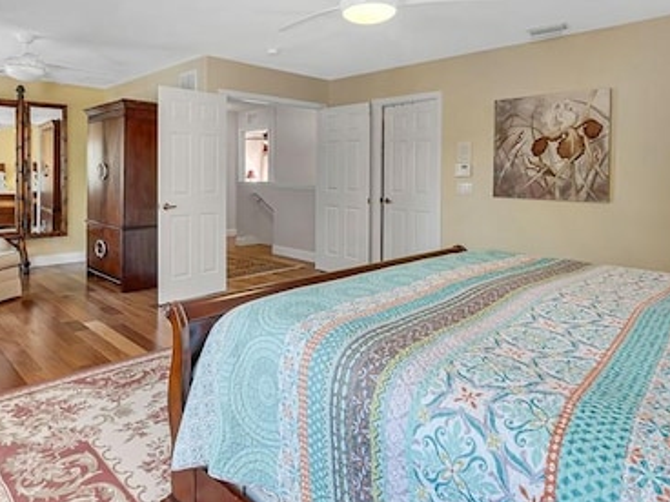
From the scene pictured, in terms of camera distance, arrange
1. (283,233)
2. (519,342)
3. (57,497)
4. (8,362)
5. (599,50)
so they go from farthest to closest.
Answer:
(283,233) > (599,50) > (8,362) > (57,497) > (519,342)

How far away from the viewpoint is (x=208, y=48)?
4370 mm

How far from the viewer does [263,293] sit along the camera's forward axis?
171cm

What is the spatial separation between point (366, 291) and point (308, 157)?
5926 mm

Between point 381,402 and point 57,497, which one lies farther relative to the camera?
point 57,497

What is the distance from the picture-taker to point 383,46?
4.53 metres

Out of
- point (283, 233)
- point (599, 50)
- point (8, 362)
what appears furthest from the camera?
point (283, 233)

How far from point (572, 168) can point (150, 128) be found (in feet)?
13.8

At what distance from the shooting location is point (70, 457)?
2066 millimetres

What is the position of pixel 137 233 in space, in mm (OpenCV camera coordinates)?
(-2203, -201, 5017)

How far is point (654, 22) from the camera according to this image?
390 cm

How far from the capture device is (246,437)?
4.40 ft

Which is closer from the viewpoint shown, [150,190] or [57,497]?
[57,497]

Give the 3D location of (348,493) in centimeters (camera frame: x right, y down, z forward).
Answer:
(2, 55, 115)

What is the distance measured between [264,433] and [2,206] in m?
5.74

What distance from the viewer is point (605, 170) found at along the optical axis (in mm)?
4230

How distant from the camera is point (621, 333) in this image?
4.96ft

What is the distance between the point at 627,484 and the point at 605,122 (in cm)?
404

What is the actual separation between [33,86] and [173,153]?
2852mm

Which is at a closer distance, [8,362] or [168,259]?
[8,362]

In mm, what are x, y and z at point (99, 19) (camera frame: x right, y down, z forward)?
(-1922, -1889, 3500)

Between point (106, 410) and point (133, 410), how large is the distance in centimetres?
15

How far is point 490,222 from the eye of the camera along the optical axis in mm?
4888
